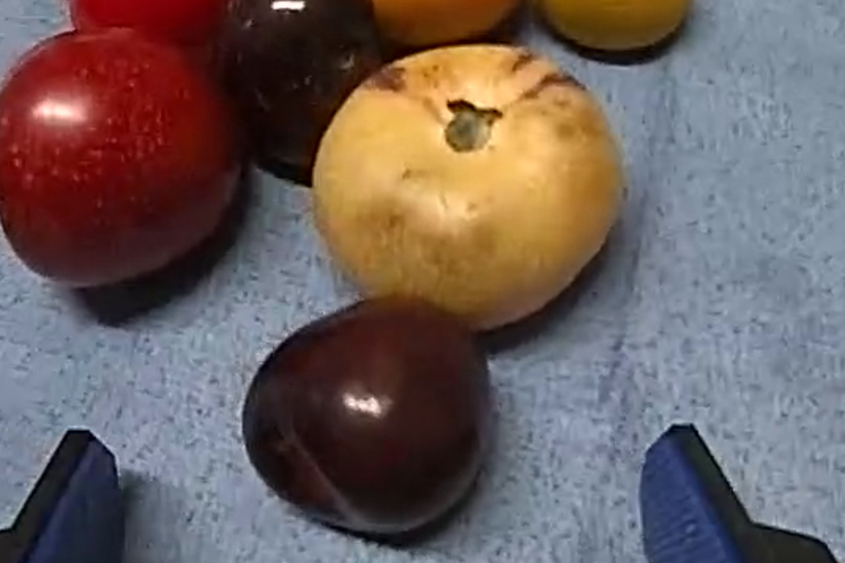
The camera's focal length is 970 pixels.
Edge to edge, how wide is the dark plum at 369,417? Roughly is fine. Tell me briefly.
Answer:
The estimated width of the dark plum at 369,417 is 3 cm.
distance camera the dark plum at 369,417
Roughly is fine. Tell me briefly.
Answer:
The depth of the dark plum at 369,417 is 11 cm.
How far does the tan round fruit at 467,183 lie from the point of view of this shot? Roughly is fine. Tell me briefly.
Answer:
In camera coordinates, the tan round fruit at 467,183 has a depth of 12 cm.
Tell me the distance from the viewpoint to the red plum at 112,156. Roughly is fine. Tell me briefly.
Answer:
The red plum at 112,156 sits 12 cm from the camera.
